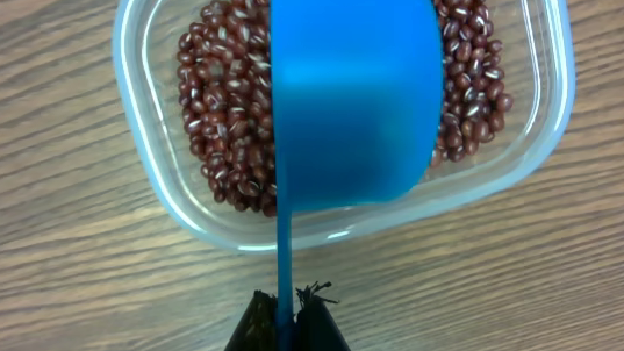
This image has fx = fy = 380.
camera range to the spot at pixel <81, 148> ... 19.8 cm
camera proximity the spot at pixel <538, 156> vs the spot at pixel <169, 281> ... the spot at pixel <538, 156>
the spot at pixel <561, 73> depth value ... 14.1 cm
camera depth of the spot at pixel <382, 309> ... 22.3 cm
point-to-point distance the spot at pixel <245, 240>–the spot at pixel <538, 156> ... 11.4 cm
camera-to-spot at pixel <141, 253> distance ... 20.7 cm
